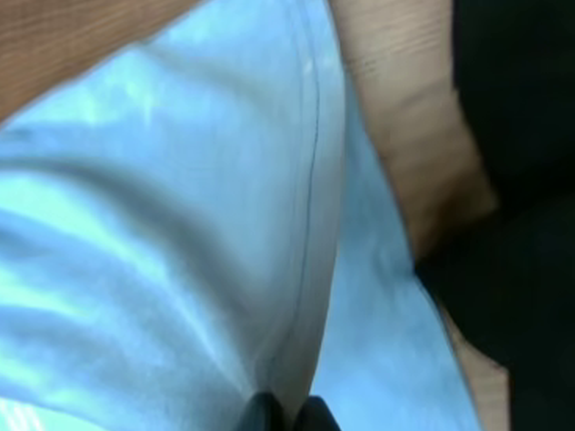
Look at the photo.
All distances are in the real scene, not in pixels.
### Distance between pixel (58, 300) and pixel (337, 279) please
I get 15.0 centimetres.

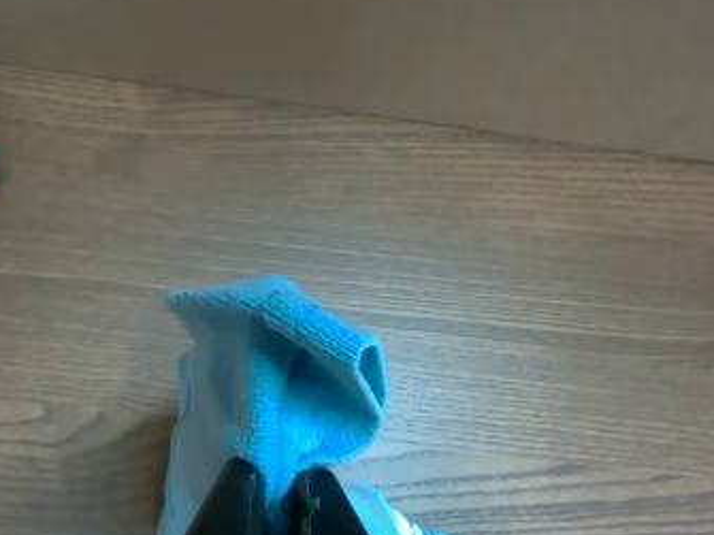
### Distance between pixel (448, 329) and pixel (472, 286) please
I get 3.9 centimetres.

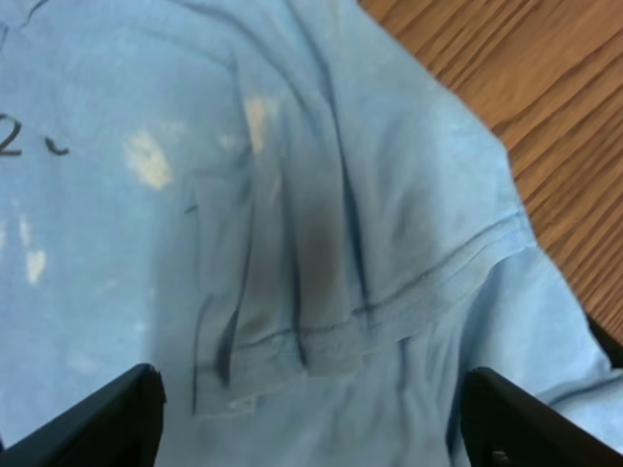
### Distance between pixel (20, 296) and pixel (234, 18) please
I get 11.7 centimetres.

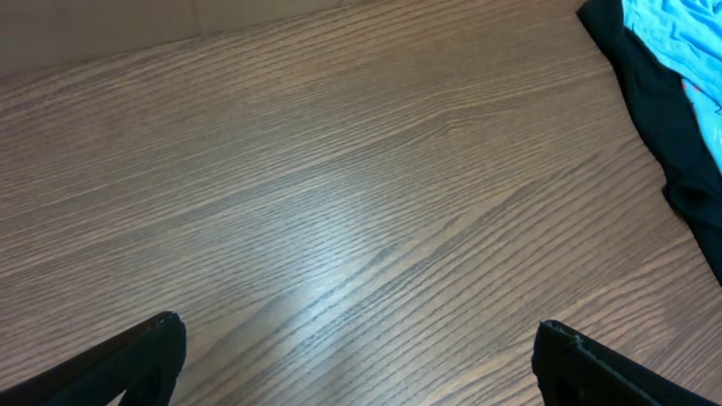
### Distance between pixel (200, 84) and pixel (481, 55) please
I get 30.2 centimetres.

